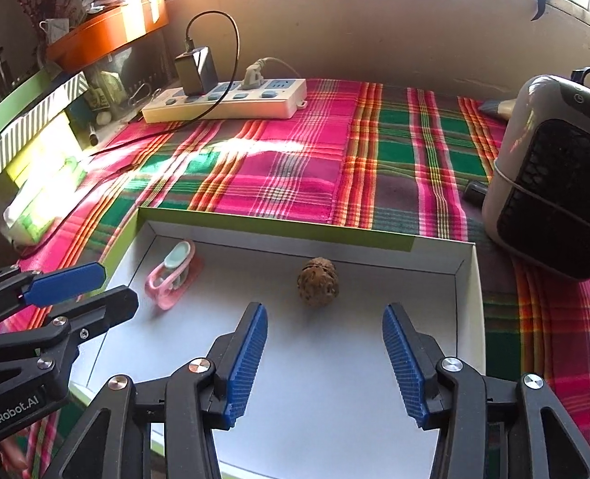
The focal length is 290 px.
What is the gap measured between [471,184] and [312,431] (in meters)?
0.222

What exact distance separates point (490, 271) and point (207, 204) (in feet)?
0.754

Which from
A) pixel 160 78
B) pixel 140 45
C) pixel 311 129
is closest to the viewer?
pixel 311 129

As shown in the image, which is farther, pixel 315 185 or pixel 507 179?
pixel 315 185

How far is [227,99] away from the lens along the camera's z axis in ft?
1.076

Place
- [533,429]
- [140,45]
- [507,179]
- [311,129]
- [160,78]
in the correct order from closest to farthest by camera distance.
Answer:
[533,429], [507,179], [311,129], [140,45], [160,78]

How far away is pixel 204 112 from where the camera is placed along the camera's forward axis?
33.4cm

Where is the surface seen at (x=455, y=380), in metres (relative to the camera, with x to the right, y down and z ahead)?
(0.044, 0.040, 0.064)

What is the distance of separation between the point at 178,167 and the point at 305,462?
11.37 inches

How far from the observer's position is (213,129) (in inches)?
13.02

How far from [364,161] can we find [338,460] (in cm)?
23.4

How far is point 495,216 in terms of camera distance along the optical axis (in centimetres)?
15.9

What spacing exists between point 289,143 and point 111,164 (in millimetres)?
251

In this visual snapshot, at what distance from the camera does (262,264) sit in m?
0.194

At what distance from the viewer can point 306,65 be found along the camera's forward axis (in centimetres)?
43.8

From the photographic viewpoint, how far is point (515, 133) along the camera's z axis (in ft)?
0.403

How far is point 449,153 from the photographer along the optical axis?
0.253 metres

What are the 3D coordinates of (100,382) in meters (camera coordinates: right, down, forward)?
(-0.140, 0.099, 0.150)

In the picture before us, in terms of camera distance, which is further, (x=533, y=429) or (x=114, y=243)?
(x=114, y=243)

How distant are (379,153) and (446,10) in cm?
29.4

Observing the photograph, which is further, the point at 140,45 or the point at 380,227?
the point at 140,45

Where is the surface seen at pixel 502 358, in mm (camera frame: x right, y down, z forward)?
(123, 73, 129)

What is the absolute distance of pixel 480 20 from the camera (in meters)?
0.267
